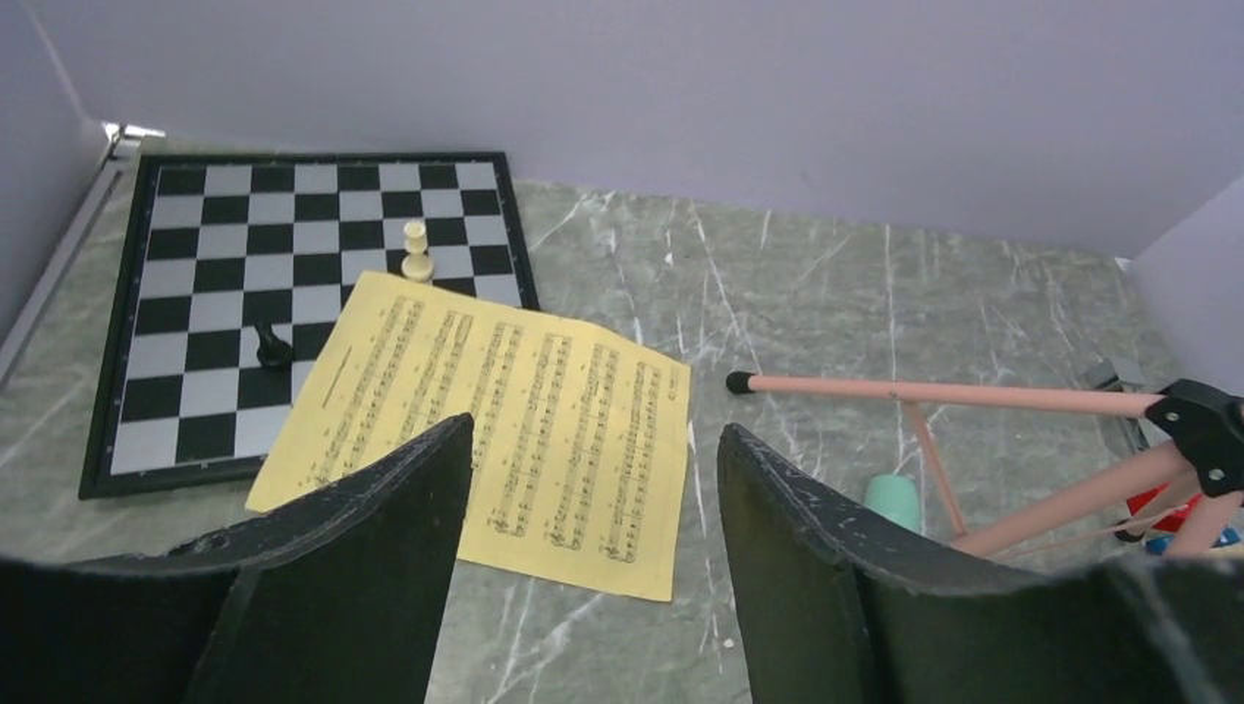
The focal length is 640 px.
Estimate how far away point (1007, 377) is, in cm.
65.0
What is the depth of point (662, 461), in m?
0.507
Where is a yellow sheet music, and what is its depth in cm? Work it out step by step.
Location: (572, 395)
Opposite edges: (302, 387), (684, 478)
Size in the image = √((684 − 302)² + (478 − 387)²) = 393 px
Physical size ≈ 29.6 cm
Depth = focal length × physical size / size in the image = 640 × 29.6 / 393 = 48.2 cm
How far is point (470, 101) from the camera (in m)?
0.595
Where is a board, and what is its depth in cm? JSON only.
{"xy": [257, 235], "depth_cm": 52.6}
